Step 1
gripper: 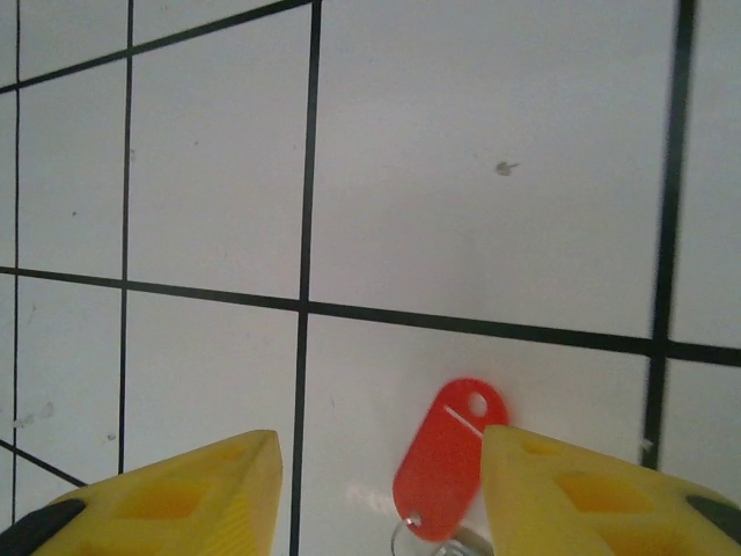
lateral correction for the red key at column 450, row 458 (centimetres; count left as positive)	-2.0
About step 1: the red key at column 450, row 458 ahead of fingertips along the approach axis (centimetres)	2.2
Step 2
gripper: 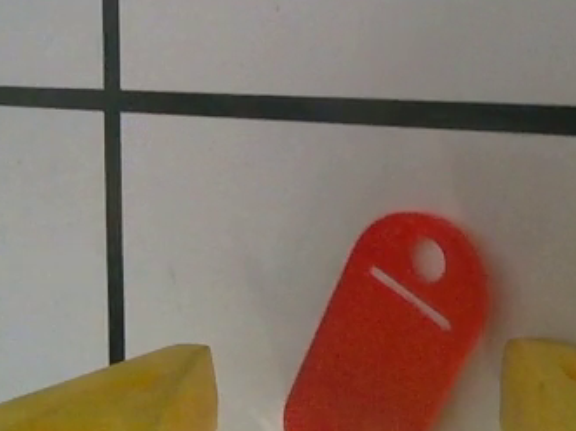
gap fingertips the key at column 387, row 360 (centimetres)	0.8
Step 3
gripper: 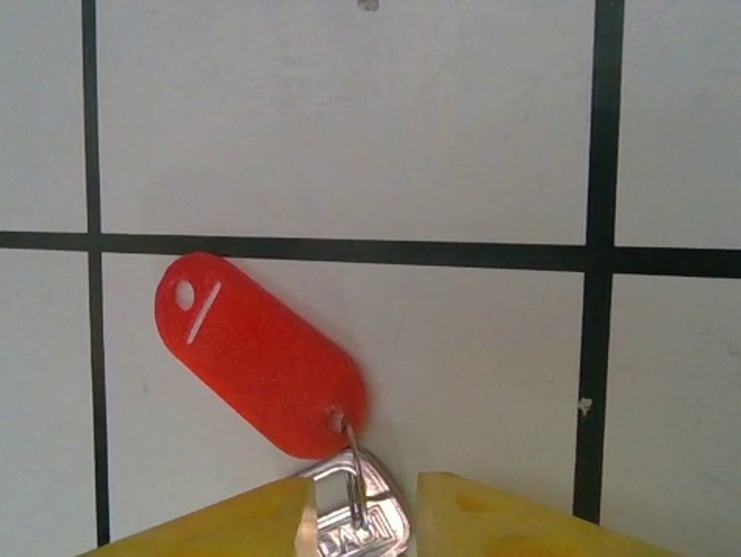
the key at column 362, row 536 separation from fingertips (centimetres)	2.1
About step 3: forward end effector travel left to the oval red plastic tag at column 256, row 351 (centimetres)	2.8
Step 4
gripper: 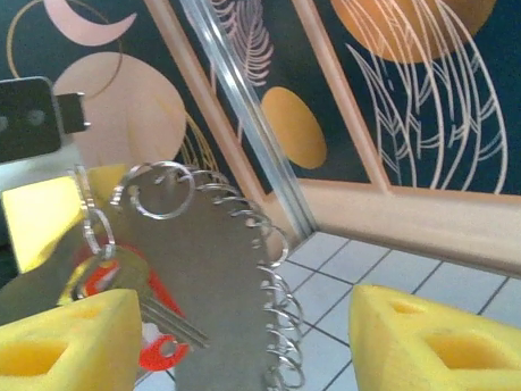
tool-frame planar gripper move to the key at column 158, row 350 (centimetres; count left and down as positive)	[2.9, 6.4]
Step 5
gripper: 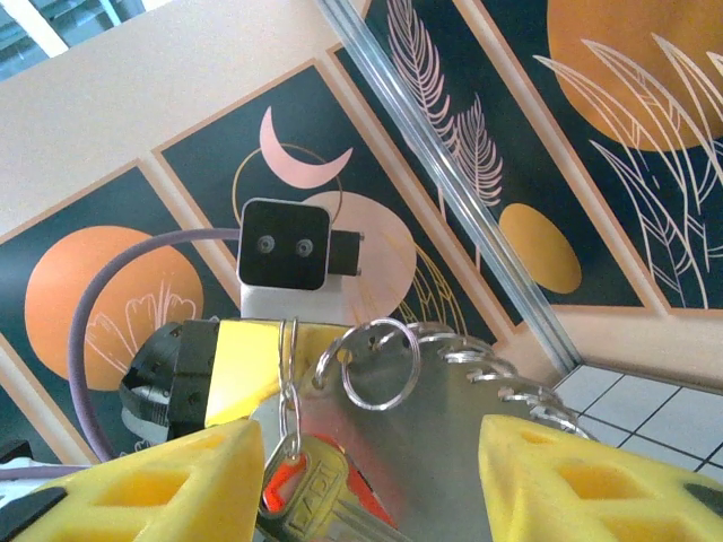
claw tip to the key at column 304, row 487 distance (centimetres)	3.3
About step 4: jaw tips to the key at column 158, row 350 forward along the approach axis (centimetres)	4.1
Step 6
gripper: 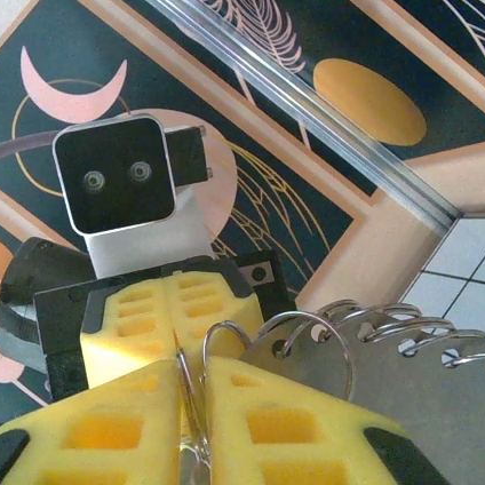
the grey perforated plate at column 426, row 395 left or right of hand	right
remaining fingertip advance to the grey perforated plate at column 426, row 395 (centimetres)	0.7
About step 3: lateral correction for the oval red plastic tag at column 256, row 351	left
